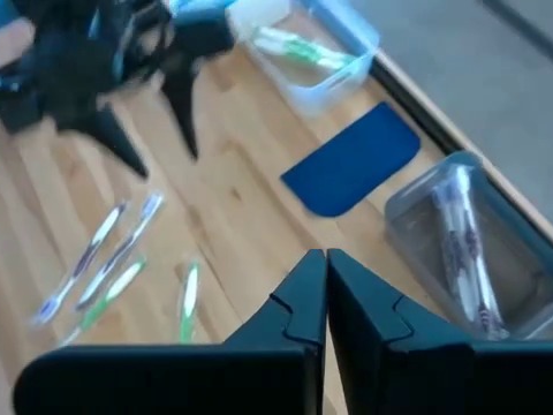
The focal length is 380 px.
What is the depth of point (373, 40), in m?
0.526
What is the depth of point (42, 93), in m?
0.266
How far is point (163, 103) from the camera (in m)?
0.611
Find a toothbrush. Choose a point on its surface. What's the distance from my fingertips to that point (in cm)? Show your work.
Where the fingertips would meet: pixel (332, 268), depth ≈ 10.9 cm
Toothbrush: pixel (46, 312), depth ≈ 50.6 cm
Ahead = object depth - fingertip depth = 50.6 - 10.9 = 39.7 cm
Right of the fingertips ≈ -34.9 cm
Down from the fingertips ≈ 12.9 cm
Distance = √(ahead² + right² + down²) = √(39.7² + (-34.9)² + 12.9²) = 54.4 cm
